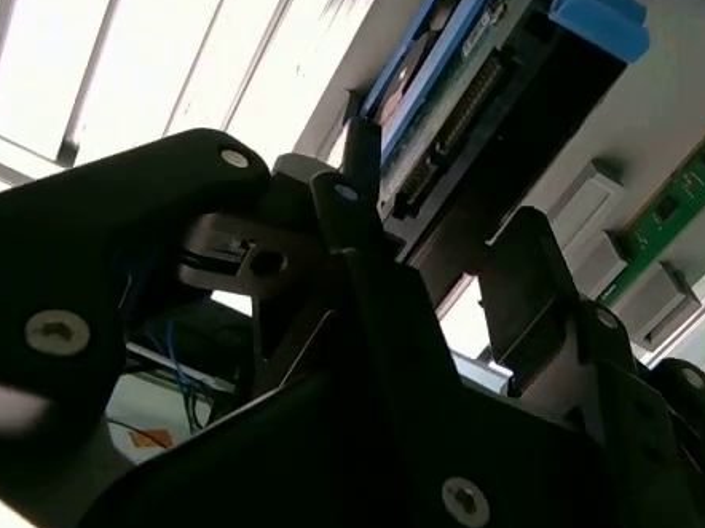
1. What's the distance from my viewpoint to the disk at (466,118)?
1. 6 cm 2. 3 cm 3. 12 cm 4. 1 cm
3
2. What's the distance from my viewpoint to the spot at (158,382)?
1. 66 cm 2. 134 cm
2
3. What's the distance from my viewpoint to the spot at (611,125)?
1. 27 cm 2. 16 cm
1
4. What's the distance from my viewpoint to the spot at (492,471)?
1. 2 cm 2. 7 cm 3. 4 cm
2
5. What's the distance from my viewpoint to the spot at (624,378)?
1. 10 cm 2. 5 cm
1
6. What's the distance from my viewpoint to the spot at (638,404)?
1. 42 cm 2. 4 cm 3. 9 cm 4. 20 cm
3
